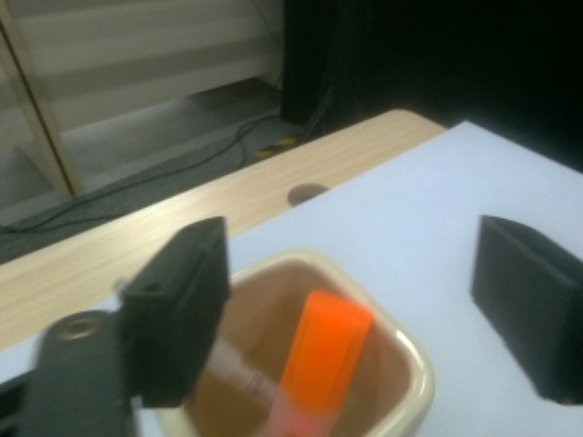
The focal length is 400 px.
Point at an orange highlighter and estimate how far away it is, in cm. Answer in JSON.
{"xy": [336, 321], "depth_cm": 13.2}
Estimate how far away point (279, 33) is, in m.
1.682
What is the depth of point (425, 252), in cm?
32.1
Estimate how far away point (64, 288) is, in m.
0.297
